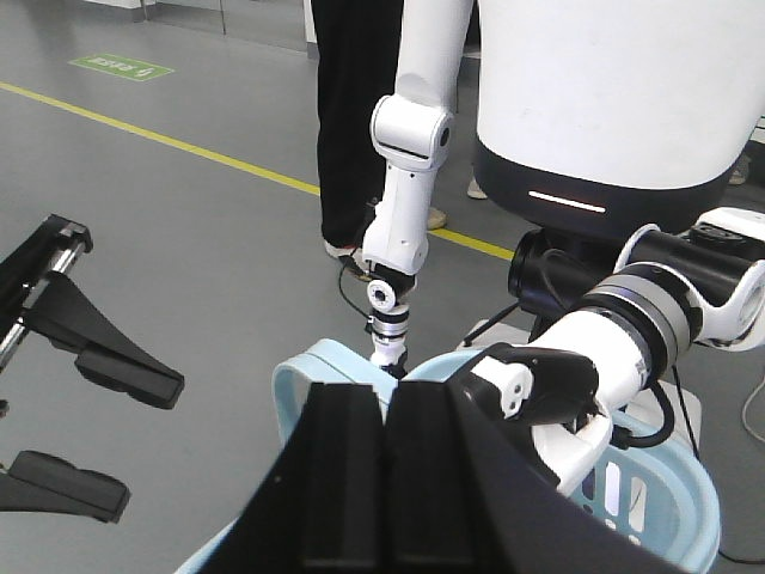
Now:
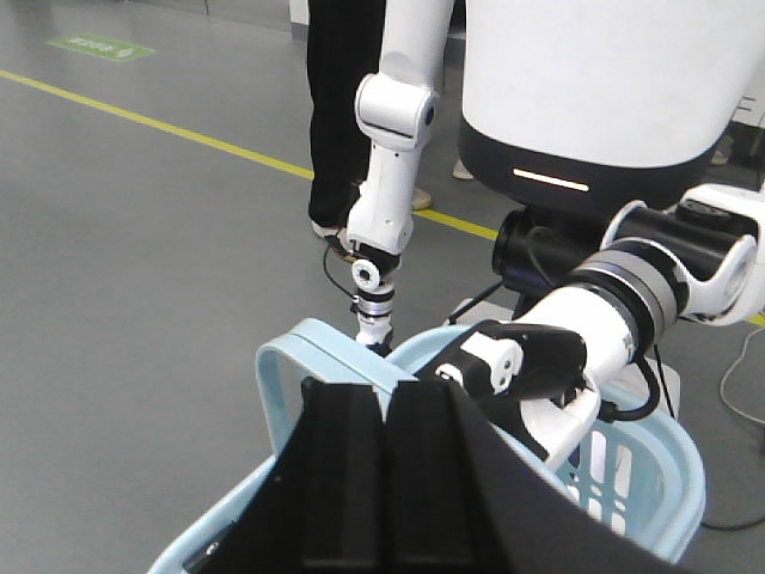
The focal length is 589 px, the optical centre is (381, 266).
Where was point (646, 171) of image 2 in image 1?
[664, 193]
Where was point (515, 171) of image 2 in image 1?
[531, 193]
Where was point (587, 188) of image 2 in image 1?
[604, 210]
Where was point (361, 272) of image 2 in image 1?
[376, 292]
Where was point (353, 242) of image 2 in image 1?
[368, 262]
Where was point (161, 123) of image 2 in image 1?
[180, 142]
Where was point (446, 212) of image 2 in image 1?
[461, 231]
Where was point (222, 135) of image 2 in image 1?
[239, 154]
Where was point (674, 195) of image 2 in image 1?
[689, 218]
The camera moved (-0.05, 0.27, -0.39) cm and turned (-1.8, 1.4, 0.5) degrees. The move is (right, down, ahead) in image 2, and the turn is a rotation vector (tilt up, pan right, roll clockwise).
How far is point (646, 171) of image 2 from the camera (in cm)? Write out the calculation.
In image 1: (664, 193)
Lens distortion: small
Without the rotation = (664, 193) rotated by (1.8, -1.4, -0.5) degrees = (647, 173)
Shift in y = 173 - 171 = 2 px, too small to triangulate
Depth by eye ≈ 54.7 cm
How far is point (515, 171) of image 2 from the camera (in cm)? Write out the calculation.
In image 1: (531, 193)
Lens distortion: small
Without the rotation = (531, 193) rotated by (1.8, -1.4, -0.5) degrees = (516, 173)
Shift in y = 173 - 171 = 2 px, too small to triangulate
Depth by eye ≈ 60.0 cm
